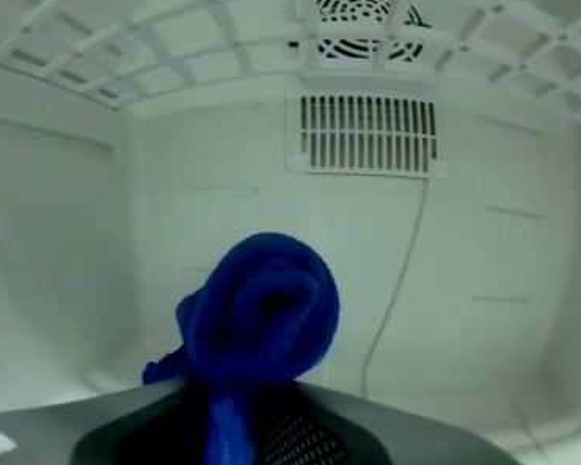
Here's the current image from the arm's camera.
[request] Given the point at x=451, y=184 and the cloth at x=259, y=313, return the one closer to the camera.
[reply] The cloth at x=259, y=313, it seems.
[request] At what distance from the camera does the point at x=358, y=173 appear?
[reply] About 15.3 centimetres from the camera.
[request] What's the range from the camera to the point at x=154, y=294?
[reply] 16.4 centimetres from the camera.
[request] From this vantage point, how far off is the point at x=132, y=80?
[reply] Close to 11.3 centimetres.
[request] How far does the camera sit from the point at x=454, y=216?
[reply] The depth is 14.8 centimetres.
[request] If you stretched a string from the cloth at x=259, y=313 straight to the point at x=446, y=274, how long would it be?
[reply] They're about 13.2 centimetres apart.
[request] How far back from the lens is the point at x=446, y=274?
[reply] Somewhere near 15.0 centimetres.
